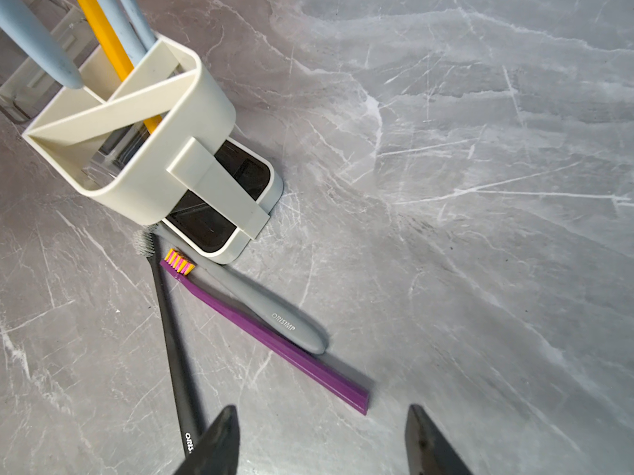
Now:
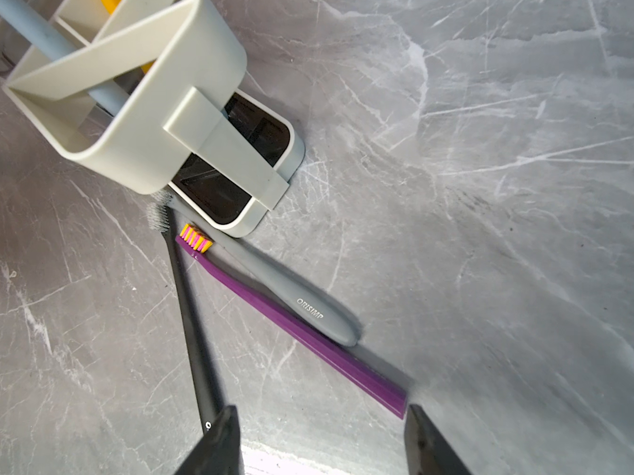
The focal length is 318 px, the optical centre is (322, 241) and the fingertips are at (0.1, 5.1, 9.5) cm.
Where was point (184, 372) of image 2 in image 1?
[165, 388]
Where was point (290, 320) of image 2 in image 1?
[266, 333]
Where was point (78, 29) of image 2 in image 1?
[93, 89]
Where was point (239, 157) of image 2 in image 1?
[229, 194]
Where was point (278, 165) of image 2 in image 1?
[260, 200]
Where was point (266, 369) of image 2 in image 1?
[244, 380]
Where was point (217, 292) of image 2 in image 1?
[198, 310]
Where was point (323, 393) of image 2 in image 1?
[295, 398]
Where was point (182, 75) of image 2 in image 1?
[184, 129]
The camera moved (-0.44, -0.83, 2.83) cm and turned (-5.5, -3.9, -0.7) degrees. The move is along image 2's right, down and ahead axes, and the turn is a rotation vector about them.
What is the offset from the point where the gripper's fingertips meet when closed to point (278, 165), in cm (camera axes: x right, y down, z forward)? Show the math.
In image 1: (260, 200)
Lens distortion: small
With the camera's turn undone = (260, 200) rotated by (5.5, 3.9, 0.7) degrees = (282, 168)
Parallax in x = 282 − 278 = 4 px, too small to triangulate
Depth ≈ 20.4 cm
Right of the camera ≈ -2.8 cm
Down from the camera ≈ -4.5 cm
From the fingertips = (right, down, depth) − fingertips = (-2.8, -4.5, 20.4) − (0.1, 5.1, 9.5) = (-2.9, -9.6, 10.9) cm
Is that point where the fingertips would close? no
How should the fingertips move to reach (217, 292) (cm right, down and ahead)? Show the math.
In image 1: (198, 310)
Lens distortion: small, but non-square pixels can throw off triangulation
Depth ≈ 21.9 cm
Right of the camera ≈ -7.2 cm
Down from the camera ≈ 3.2 cm
From the fingertips = (right, down, depth) − fingertips = (-7.2, 3.2, 21.9) − (0.1, 5.1, 9.5) = (-7.3, -1.9, 12.4) cm
Is that point where the fingertips would close? no
